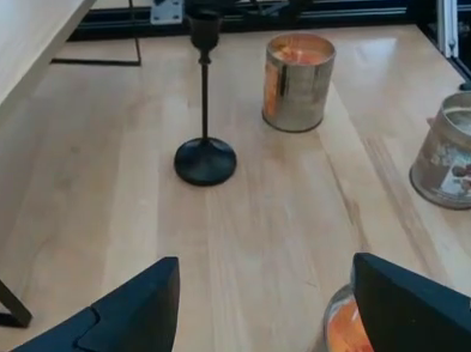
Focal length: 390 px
> Current distance from fingertips to the black holder seen at (x=206, y=158)?
It's 12.5 in.
